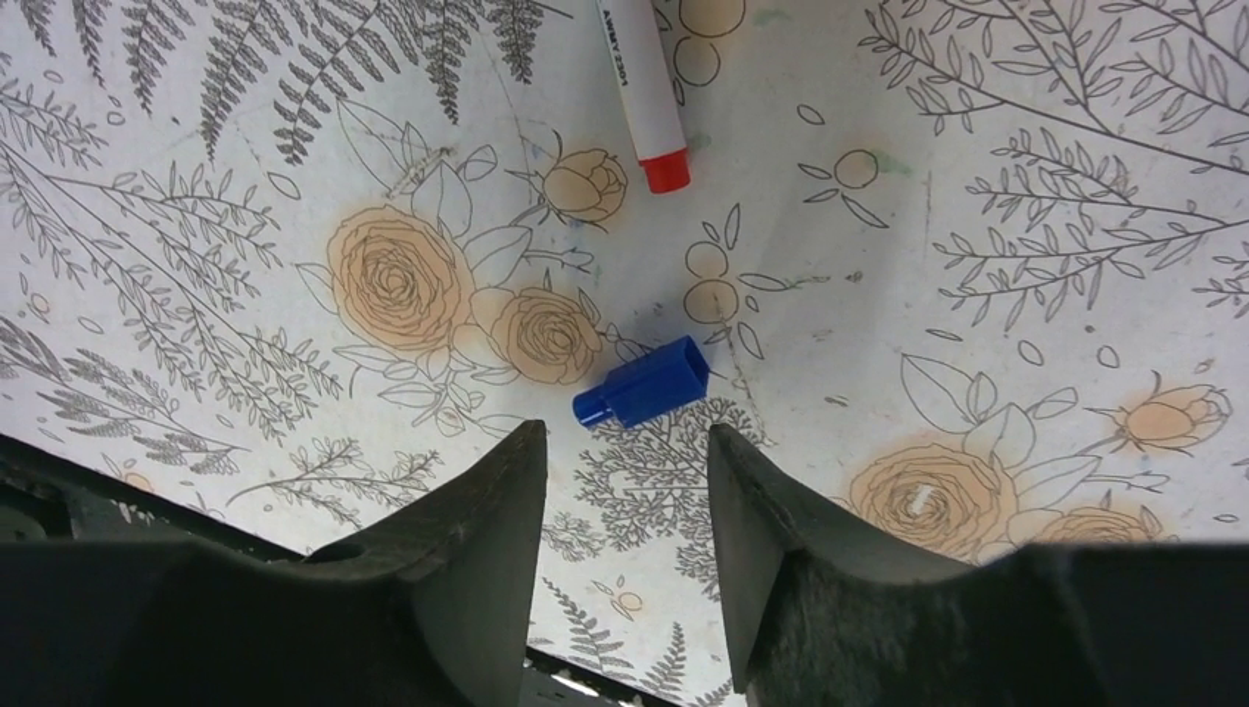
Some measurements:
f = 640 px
how long is the thing, the blue cap at <657, 383>
Answer in cm. Reply in plain English.
Answer:
3.4cm.
Teleop here, how wide is the blue cap at <657, 383> so I can set the jaws (cm)? Reply in plain English.
Answer:
Around 1.4cm, I'd say.
From this vantage point, how far off is the red cap at <665, 170> (cm)? Reply in plain English.
Answer:
Looks like 12.9cm.
Looking at this photo, what's the depth of the blue cap at <657, 383> (cm)? Reply in plain English.
Answer:
14.8cm.
